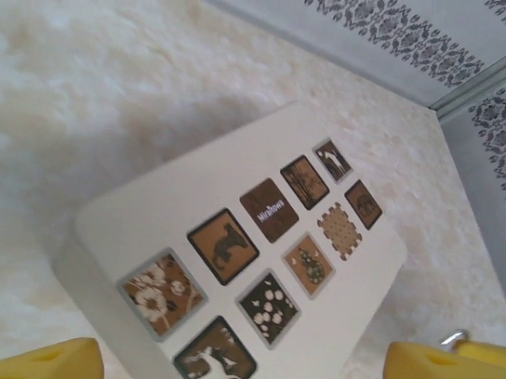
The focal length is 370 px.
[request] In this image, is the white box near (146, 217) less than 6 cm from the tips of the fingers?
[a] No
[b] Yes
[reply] a
